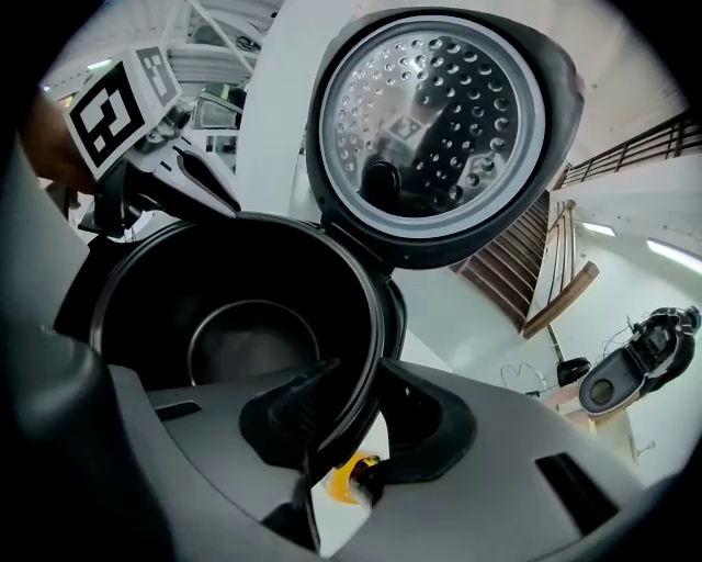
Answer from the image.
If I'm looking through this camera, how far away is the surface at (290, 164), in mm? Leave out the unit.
688

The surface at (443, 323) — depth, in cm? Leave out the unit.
138.1

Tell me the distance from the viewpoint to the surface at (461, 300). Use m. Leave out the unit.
1.705

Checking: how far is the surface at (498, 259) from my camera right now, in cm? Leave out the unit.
209.4

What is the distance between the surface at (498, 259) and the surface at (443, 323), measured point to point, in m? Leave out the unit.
1.701

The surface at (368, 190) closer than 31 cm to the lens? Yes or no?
yes

